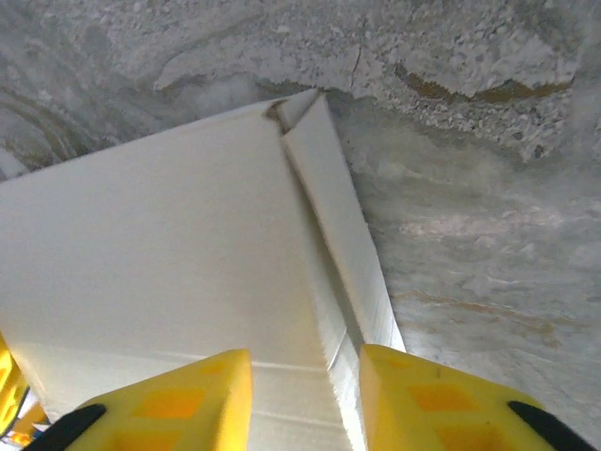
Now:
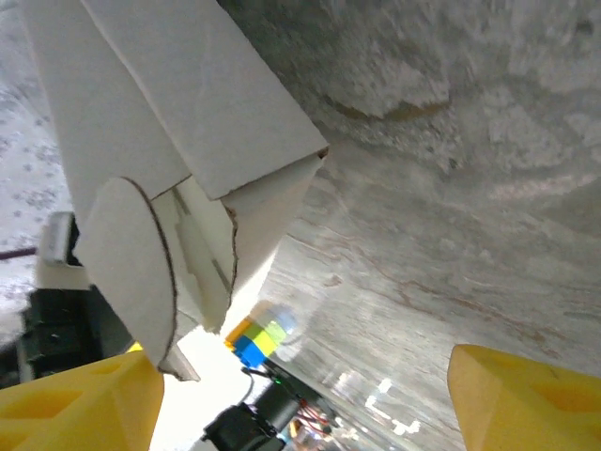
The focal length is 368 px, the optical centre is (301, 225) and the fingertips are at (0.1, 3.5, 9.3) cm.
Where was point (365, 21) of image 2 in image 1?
out of view
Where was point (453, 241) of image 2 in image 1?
[495, 237]
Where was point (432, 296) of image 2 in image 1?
[432, 306]
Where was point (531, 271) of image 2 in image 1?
[574, 260]
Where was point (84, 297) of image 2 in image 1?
out of view
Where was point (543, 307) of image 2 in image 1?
[567, 297]
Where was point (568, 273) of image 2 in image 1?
out of view
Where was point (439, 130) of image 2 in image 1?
[540, 114]
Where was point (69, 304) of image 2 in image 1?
out of view
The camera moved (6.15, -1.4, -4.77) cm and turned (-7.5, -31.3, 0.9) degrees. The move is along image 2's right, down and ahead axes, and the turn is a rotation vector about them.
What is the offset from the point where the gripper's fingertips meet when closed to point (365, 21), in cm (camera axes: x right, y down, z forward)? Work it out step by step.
Same point in image 1: out of view, so can't triangulate
Depth by eye ≈ 8.4 cm
Right of the camera = (x − centre x) × depth ÷ focal length = (365 − 301) × 8.4 ÷ 368 = 1.5 cm
Down from the camera = (y − centre y) × depth ÷ focal length = (21 − 225) × 8.4 ÷ 368 = -4.7 cm
Offset = (right, down, depth) − fingertips = (1.5, -4.7, 8.4) − (0.1, 3.5, 9.3) = (1.4, -8.2, -0.9) cm
Would closing now pinch that exact spot? no
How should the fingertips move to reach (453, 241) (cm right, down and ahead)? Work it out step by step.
Same point in image 1: (495, 237)
Lens distortion: small
Corrected for the turn = (495, 237) rotated by (7.5, 31.3, -0.9) degrees = (919, 170)
Disparity in x = 919 − 453 = 466 px
Pixels from centre = 919 − 301 = 618 px
Depth = (focal length × move right − pixels from centre × move ahead) ÷ disparity = (368 × 6.15 − 618 × (-4.77)) ÷ 466 = (2263.2 − (-2947.86)) ÷ 466 = 5211.06 ÷ 466 = 11.2 cm
Right of the camera = (x − centre x) × depth ÷ focal length = (453 − 301) × 11.2 ÷ 368 = 4.6 cm
Down from the camera = (y − centre y) × depth ÷ focal length = (241 − 225) × 11.2 ÷ 368 = 0.5 cm
Offset = (right, down, depth) − fingertips = (4.6, 0.5, 11.2) − (0.1, 3.5, 9.3) = (4.5, -3.0, 1.9) cm
Would closing now pinch that exact spot? no
